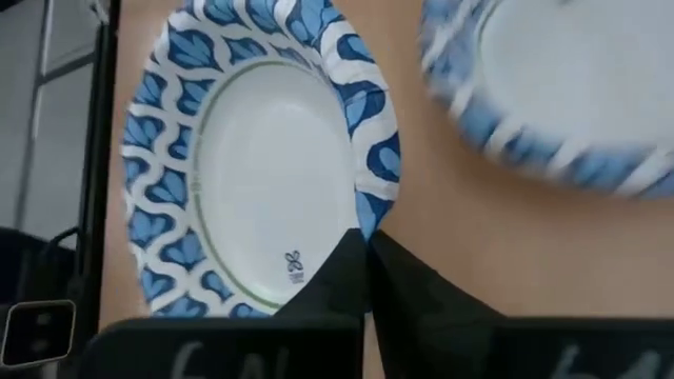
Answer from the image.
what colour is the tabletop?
light brown / tan
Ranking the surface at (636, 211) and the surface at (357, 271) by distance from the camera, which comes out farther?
The surface at (636, 211)
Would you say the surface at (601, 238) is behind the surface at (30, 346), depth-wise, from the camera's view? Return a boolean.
False
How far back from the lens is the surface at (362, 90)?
Roughly 4.0 in
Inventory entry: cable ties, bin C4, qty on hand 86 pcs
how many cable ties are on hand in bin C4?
86 pcs
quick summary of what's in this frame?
A dark gripper is pinching the rim of a blue-and-white patterned plate on a table, with a second similar plate off to the right.
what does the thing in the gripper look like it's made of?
It looks like coated paper.
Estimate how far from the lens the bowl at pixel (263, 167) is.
Roughly 6.5 in
